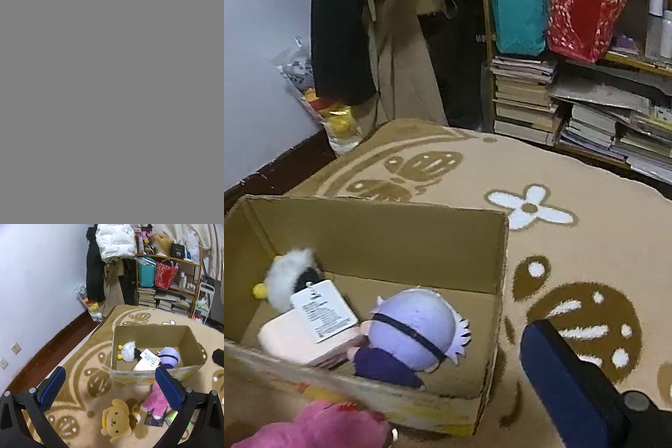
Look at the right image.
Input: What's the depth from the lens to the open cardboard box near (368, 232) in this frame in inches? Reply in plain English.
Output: Close to 12.4 in.
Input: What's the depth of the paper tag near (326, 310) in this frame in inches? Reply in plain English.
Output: Close to 11.3 in.
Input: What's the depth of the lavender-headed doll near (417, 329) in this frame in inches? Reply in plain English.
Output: Close to 10.9 in.
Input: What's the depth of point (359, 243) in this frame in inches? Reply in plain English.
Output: Close to 13.0 in.
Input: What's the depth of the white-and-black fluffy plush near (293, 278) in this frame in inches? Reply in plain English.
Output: Close to 12.6 in.
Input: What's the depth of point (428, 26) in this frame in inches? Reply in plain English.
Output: Close to 40.3 in.
